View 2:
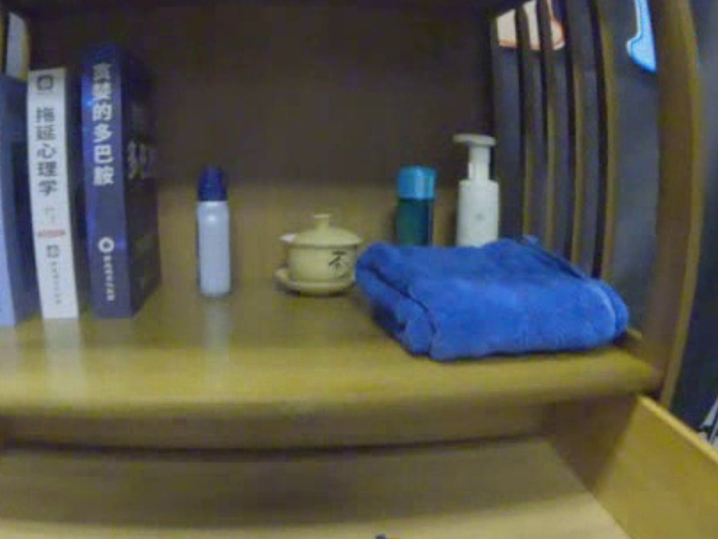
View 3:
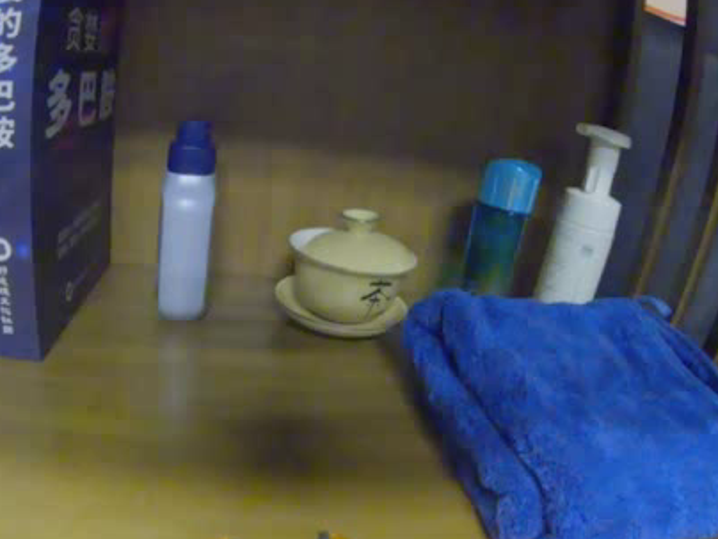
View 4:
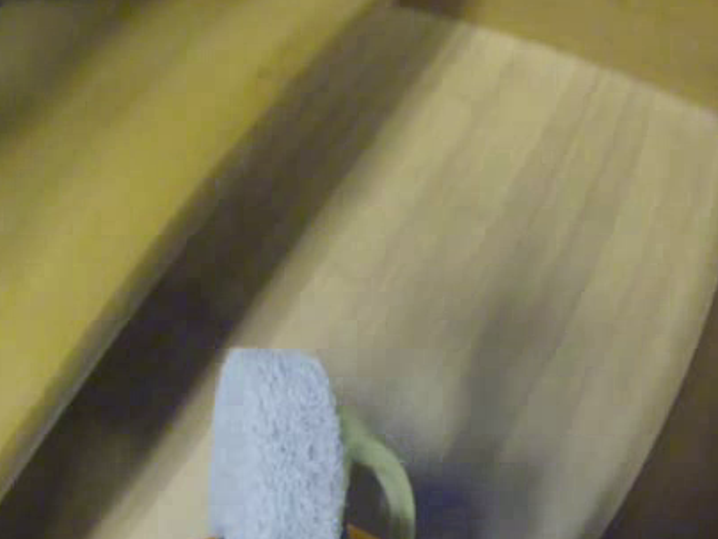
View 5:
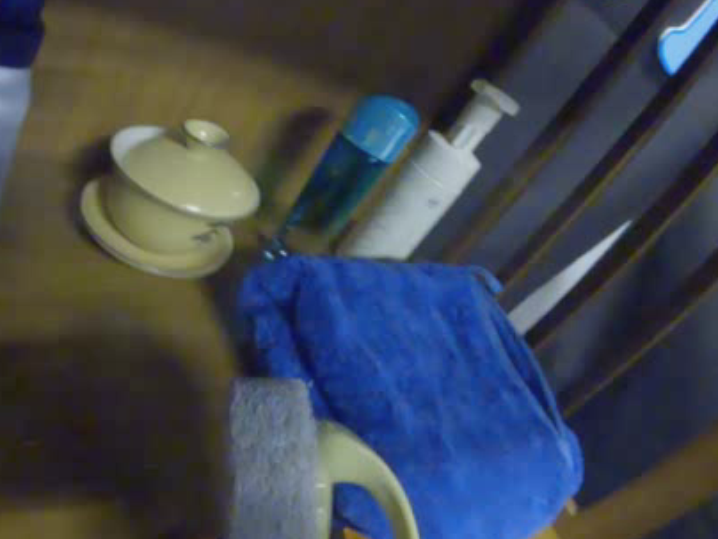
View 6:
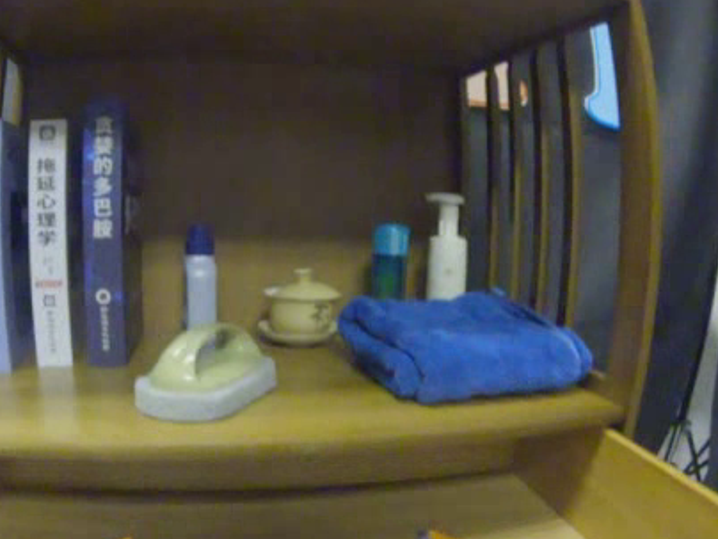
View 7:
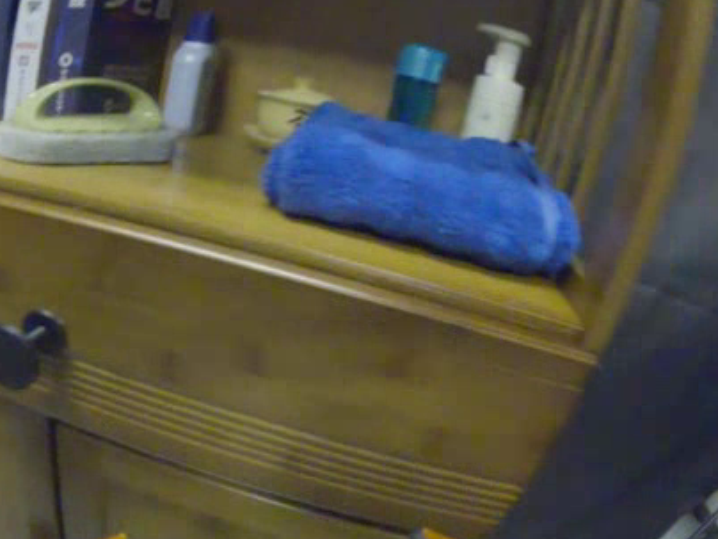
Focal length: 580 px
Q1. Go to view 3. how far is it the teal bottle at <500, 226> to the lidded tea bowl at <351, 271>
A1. 11.0 cm

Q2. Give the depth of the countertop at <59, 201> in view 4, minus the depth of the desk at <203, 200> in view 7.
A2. -14.8 cm

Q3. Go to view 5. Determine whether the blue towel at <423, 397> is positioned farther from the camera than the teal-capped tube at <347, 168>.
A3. Nope

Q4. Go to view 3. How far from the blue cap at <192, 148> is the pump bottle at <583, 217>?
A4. 26.3 cm

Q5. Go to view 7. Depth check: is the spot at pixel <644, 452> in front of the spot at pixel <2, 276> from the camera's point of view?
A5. Nope

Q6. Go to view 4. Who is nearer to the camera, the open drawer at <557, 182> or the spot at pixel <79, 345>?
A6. The spot at pixel <79, 345>

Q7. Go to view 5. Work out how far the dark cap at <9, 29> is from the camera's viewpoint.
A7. 17.2 cm

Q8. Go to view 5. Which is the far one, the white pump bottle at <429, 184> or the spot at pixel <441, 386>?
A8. The white pump bottle at <429, 184>

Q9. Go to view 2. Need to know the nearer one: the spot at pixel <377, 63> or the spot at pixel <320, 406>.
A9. The spot at pixel <320, 406>

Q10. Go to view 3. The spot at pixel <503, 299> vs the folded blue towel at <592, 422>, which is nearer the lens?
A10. The folded blue towel at <592, 422>

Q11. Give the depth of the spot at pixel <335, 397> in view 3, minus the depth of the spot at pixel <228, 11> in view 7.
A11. -25.4 cm

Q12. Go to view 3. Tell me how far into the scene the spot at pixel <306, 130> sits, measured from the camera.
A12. 40.9 cm

